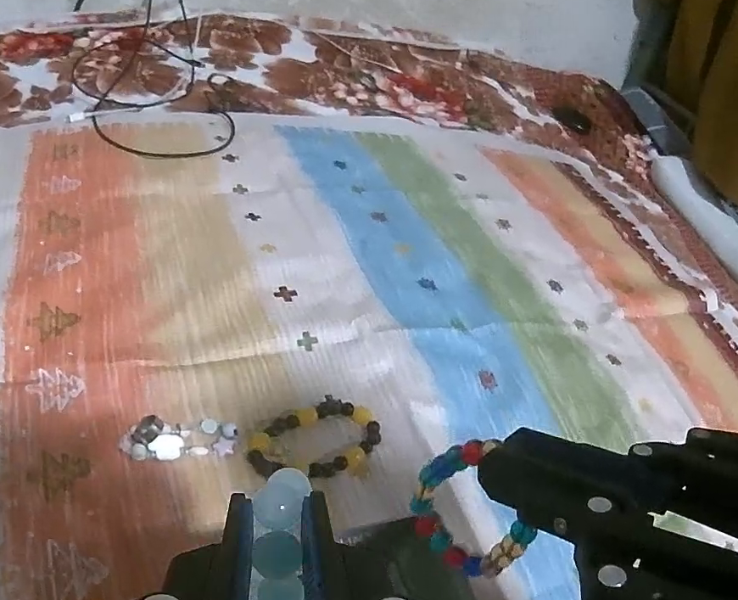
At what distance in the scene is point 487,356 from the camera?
0.449 m

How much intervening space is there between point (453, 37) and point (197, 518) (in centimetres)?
113.5

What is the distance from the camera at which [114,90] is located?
655mm

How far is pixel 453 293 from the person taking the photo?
19.86 inches

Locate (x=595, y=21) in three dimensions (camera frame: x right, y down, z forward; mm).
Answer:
(617, -742, 1144)

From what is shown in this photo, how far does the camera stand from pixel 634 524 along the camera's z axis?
11.4cm

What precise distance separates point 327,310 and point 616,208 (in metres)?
0.689

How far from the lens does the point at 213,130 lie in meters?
0.633

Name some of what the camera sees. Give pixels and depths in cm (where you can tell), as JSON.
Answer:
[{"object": "striped cloth", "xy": [97, 300], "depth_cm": 37.1}, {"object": "pale blue bead bracelet", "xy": [282, 555]}, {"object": "silvery shell bracelet", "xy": [178, 440]}]

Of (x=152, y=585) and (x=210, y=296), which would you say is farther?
(x=210, y=296)

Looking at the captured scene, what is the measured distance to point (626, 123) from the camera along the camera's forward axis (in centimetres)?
111.1

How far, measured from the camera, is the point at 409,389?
390mm

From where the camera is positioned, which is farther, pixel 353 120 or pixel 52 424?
pixel 353 120

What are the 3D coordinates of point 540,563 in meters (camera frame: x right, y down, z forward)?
(0.124, 0.171, 0.309)

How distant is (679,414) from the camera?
0.487 metres

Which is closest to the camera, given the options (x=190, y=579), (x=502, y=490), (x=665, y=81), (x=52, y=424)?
(x=190, y=579)

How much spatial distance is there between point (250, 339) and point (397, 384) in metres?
0.116

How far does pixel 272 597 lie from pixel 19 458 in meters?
0.242
